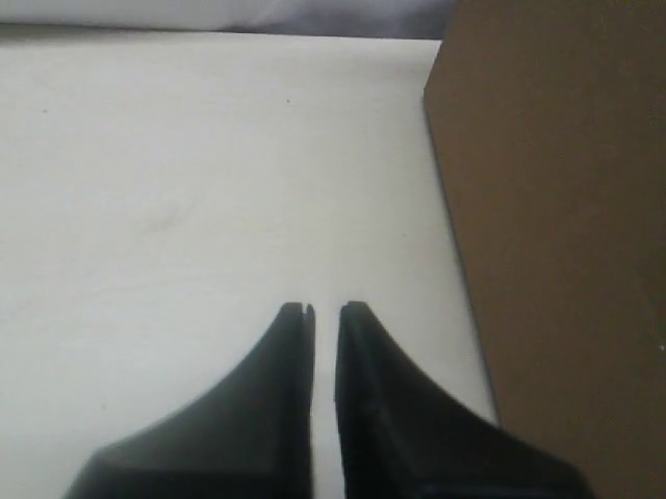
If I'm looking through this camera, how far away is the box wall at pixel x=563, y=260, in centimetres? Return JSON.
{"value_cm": 15.7}
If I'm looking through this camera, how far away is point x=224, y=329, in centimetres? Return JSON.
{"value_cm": 21.9}
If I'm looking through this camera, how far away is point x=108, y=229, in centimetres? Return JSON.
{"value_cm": 23.7}
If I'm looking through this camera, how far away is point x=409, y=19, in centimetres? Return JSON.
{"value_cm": 30.4}
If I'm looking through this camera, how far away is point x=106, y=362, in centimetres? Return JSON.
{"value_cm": 21.1}
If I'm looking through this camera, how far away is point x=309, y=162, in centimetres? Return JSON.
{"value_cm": 25.9}
